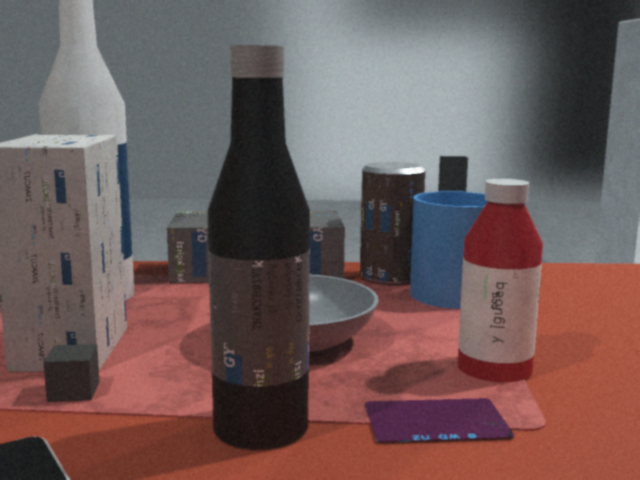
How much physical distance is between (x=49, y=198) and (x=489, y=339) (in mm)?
325

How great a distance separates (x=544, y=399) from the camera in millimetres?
502

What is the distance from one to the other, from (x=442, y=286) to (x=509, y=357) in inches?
6.75

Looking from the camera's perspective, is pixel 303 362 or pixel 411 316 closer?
pixel 303 362

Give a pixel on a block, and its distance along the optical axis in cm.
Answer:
(71, 373), 48.4 cm

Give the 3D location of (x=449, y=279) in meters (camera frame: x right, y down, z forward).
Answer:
(0.121, 0.037, 0.682)

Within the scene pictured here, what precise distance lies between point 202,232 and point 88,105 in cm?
17.5

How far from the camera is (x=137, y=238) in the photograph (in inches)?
156.69

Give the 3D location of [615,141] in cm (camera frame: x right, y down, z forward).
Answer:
(97.3, -32.4, 239.6)

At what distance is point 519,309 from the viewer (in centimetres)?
51.4

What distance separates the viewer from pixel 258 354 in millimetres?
416

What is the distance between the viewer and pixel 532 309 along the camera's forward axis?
0.520 meters

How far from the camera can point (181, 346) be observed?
0.588 meters

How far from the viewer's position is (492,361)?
20.58 inches

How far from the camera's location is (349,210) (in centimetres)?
483.2

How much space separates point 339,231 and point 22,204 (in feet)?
1.116

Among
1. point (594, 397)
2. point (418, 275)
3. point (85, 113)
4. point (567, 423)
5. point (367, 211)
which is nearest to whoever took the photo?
point (567, 423)

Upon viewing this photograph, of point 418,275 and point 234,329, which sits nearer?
point 234,329
